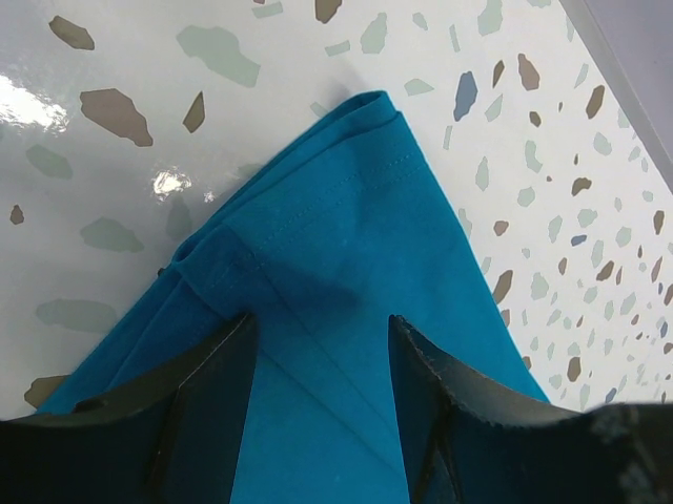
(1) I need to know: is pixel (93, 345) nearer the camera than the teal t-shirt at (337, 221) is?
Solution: Yes
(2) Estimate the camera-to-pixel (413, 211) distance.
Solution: 17.4 centimetres
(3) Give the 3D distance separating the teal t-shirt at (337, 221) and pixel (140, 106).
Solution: 7.5 centimetres
